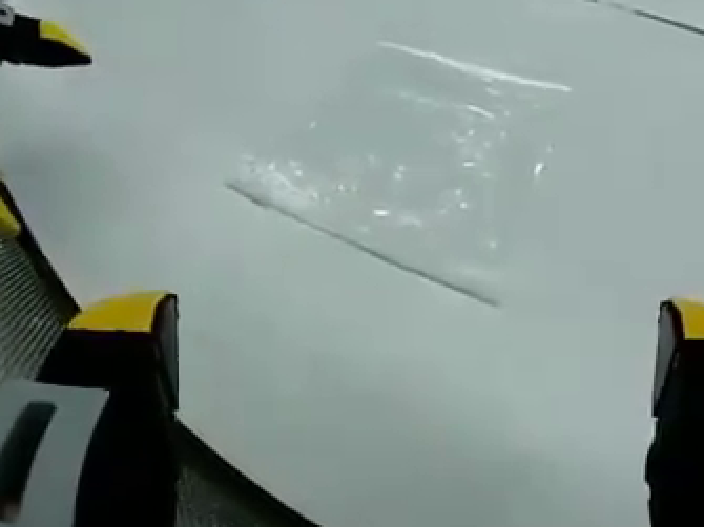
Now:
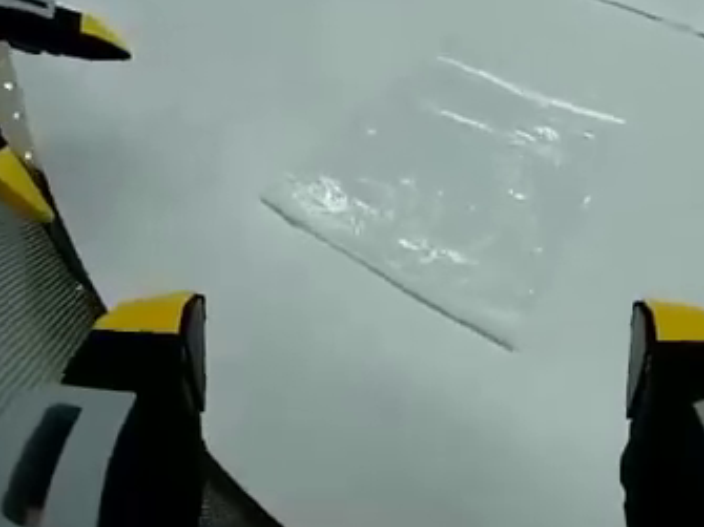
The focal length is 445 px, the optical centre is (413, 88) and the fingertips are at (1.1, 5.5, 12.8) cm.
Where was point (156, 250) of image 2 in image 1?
[125, 244]
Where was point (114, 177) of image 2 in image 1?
[76, 179]
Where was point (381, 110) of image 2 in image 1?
[333, 96]
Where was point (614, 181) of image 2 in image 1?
[566, 147]
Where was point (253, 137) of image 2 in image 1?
[212, 128]
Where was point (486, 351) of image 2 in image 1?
[465, 308]
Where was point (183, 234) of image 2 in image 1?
[151, 225]
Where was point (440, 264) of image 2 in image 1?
[408, 230]
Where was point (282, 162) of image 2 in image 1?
[241, 149]
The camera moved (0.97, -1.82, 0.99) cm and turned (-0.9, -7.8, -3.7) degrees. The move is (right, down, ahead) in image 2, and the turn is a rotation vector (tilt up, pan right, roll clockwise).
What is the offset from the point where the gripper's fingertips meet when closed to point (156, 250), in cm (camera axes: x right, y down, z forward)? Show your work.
In image 1: (125, 244)
Lens distortion: too large to triangulate
Depth ≈ 21.2 cm
Right of the camera ≈ -14.7 cm
Down from the camera ≈ 9.3 cm
From the fingertips = (right, down, depth) - fingertips = (-14.7, 9.3, 21.2) - (1.1, 5.5, 12.8) = (-15.8, 3.8, 8.4) cm
Between the fingers? no
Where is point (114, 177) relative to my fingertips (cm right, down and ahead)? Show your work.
In image 1: (76, 179)
Lens distortion: too large to triangulate
Depth ≈ 25.7 cm
Right of the camera ≈ -21.0 cm
Down from the camera ≈ 6.3 cm
From the fingertips = (right, down, depth) - fingertips = (-21.0, 6.3, 25.7) - (1.1, 5.5, 12.8) = (-22.1, 0.8, 12.9) cm
Between the fingers? no
